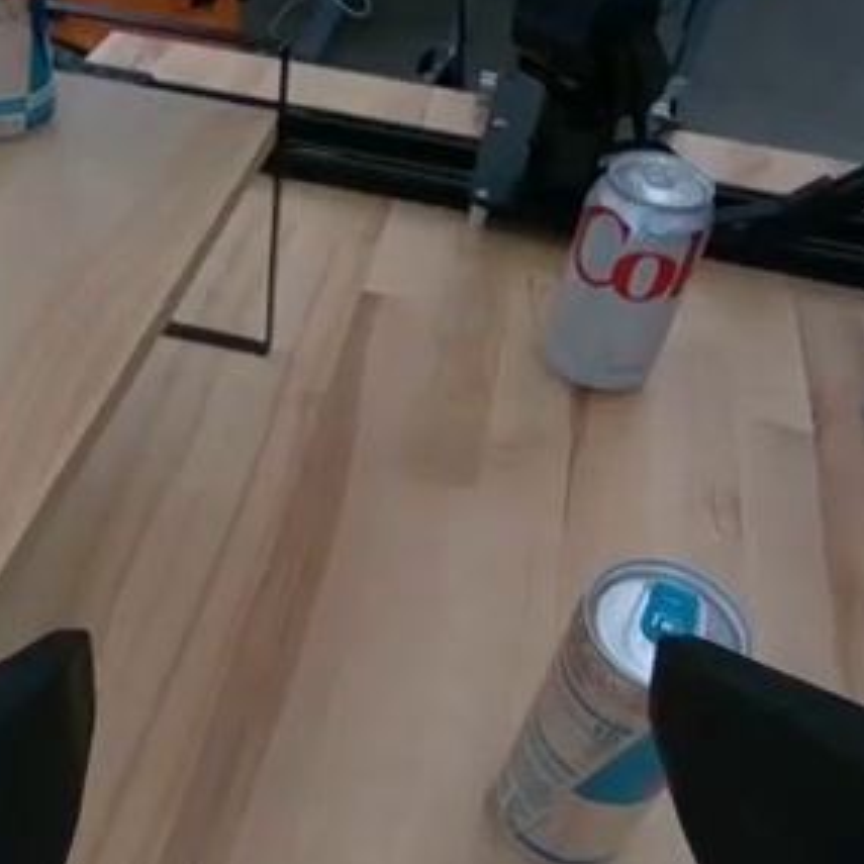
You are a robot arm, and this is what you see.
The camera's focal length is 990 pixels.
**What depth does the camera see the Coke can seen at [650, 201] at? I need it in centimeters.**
48.9cm

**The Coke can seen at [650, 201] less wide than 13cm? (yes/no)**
Yes

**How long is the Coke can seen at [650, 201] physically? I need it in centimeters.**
12.9cm

